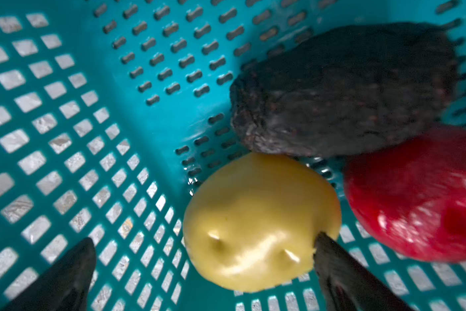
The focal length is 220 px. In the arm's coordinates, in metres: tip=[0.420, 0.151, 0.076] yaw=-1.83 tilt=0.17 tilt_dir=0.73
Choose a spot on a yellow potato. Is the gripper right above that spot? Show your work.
Yellow potato: at (258, 223)
Where the gripper would land: (207, 226)
Offset right in the image ≈ 0.023 m
Offset up in the image ≈ 0.008 m
Image right, in the arm's axes = (cos(yaw), sin(yaw)) = (cos(-1.83), sin(-1.83)) = (-0.256, -0.967)
Image up, in the arm's axes = (-sin(yaw), cos(yaw)) = (0.967, -0.256)
Move = offset right × image right + offset up × image up = 0.023 × (-0.256, -0.967) + 0.008 × (0.967, -0.256) = (0.002, -0.024) m
Goal = tip + move = (0.420, 0.151) + (0.002, -0.024) = (0.422, 0.127) m
Distance to move = √(0.002² + (-0.024)²) = 0.024 m
Lined up (within 0.02 m)? 0.024 ≥ 0.02, so no
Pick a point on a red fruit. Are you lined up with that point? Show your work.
Red fruit: at (435, 194)
Where the gripper would land: (207, 226)
Offset right in the image ≈ 0.091 m
Offset up in the image ≈ 0.024 m
Image right, in the arm's axes = (cos(yaw), sin(yaw)) = (cos(-1.83), sin(-1.83)) = (-0.256, -0.967)
Image up, in the arm's axes = (-sin(yaw), cos(yaw)) = (0.967, -0.256)
Move = offset right × image right + offset up × image up = 0.091 × (-0.256, -0.967) + 0.024 × (0.967, -0.256) = (0.000, -0.094) m
Goal = tip + move = (0.420, 0.151) + (0.000, -0.094) = (0.420, 0.057) m
Distance to move = √(0.000² + (-0.094)²) = 0.094 m
Lined up (within 0.02 m)? 0.094 ≥ 0.02, so no
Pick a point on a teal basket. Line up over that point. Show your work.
Teal basket: at (1, 101)
Where the gripper would land: (207, 226)
Offset right in the image ≈ -0.098 m
Offset up in the image ≈ 0.052 m
Image right, in the arm's axes = (cos(yaw), sin(yaw)) = (cos(-1.83), sin(-1.83)) = (-0.256, -0.967)
Image up, in the arm's axes = (-sin(yaw), cos(yaw)) = (0.967, -0.256)
Move = offset right × image right + offset up × image up = -0.098 × (-0.256, -0.967) + 0.052 × (0.967, -0.256) = (0.075, 0.081) m
Goal = tip + move = (0.420, 0.151) + (0.075, 0.081) = (0.495, 0.232) m
Distance to move = √(0.075² + 0.081²) = 0.110 m
Already lined up (within 0.02 m)? 0.110 ≥ 0.02, so no
